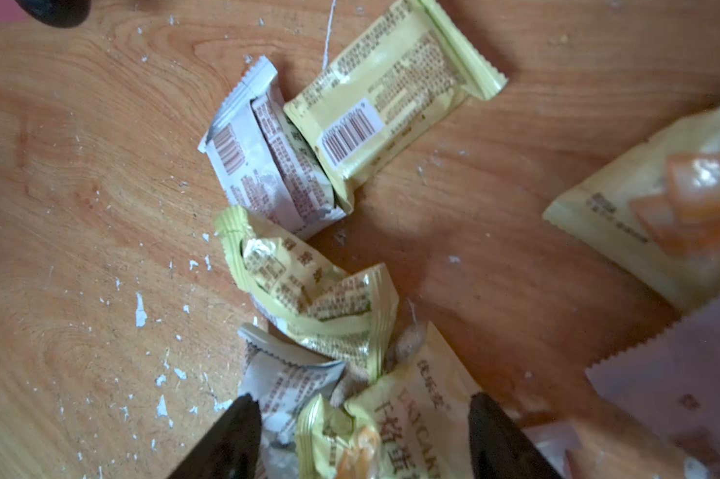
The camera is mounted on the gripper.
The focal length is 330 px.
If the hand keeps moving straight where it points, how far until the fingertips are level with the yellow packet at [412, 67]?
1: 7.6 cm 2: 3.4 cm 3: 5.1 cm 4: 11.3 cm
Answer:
1
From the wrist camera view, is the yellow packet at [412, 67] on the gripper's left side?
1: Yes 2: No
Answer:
2
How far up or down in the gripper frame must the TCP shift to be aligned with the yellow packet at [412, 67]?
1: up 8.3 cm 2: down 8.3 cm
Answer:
1
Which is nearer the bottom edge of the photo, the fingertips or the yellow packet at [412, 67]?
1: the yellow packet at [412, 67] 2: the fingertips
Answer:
2
